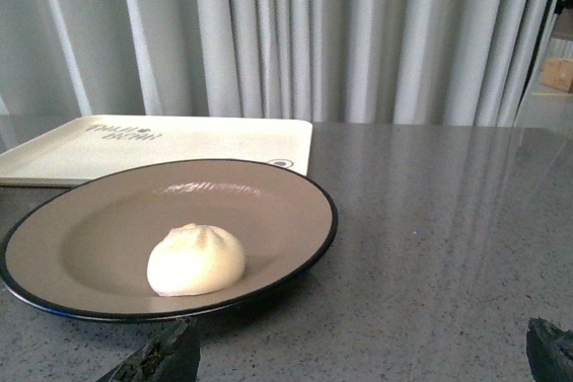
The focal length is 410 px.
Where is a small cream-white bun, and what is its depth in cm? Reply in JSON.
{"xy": [198, 259], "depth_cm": 22.5}
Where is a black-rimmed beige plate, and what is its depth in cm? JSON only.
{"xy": [74, 258], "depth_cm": 27.0}
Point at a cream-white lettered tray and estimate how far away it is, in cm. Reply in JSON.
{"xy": [92, 147], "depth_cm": 57.6}
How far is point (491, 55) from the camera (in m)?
0.68
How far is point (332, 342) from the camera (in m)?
0.25
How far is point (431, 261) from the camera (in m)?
0.34
